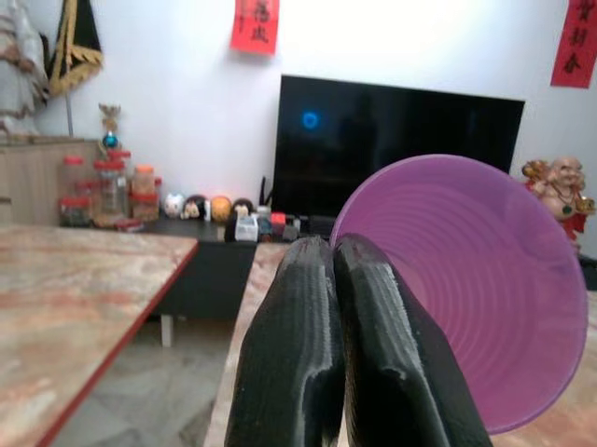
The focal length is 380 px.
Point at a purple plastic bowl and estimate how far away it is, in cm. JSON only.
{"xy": [483, 256], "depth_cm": 13.8}
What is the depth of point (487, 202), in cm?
12.7
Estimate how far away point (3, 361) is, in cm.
44.8
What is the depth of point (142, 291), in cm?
65.5
